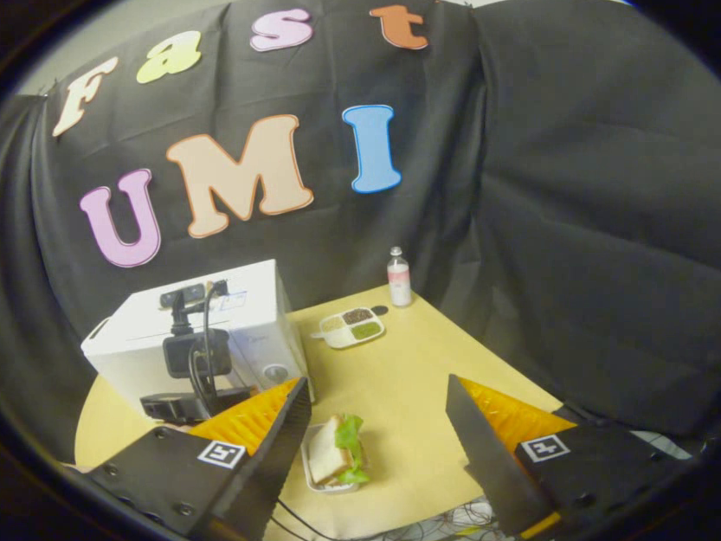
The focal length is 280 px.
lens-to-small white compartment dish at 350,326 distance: 72.3 cm
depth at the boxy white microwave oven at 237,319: 39.6 cm
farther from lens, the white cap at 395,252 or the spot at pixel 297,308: the spot at pixel 297,308
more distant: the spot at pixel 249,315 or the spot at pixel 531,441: the spot at pixel 249,315
